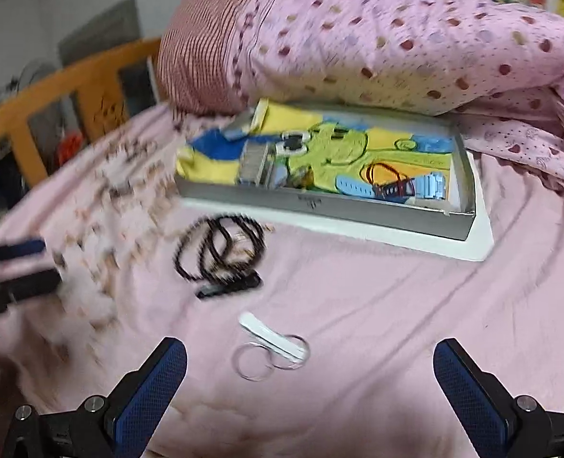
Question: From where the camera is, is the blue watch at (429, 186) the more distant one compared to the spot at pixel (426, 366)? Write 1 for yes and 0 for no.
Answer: 1

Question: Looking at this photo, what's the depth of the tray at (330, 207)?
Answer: 289 mm, roughly.

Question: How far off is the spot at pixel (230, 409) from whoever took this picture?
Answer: That's 161 mm.

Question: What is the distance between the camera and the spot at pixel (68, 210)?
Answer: Roughly 383 mm from the viewpoint.

